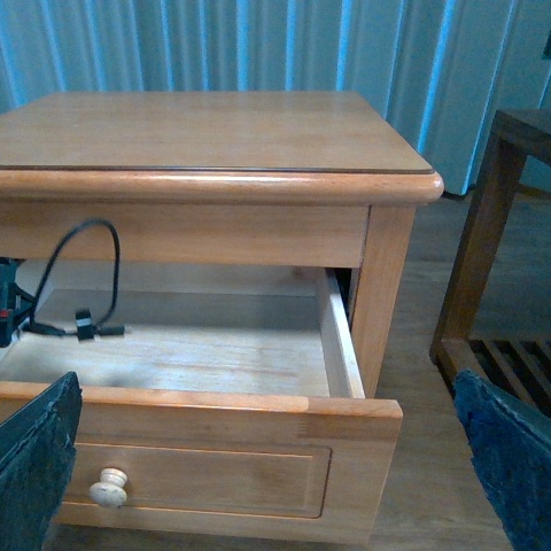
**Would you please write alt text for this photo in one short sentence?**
A wooden piece of furniture with an open drawer holding a dark cable.

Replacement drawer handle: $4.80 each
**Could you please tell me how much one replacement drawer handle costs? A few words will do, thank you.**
$4.80 each

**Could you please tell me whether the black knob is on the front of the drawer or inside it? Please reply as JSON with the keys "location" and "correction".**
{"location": "front of the drawer", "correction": "The knob is white, not black."}

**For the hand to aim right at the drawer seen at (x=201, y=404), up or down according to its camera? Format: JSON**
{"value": "down"}

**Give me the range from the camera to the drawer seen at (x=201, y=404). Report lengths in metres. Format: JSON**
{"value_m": 0.274}

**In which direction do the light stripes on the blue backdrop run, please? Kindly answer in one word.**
Vertically

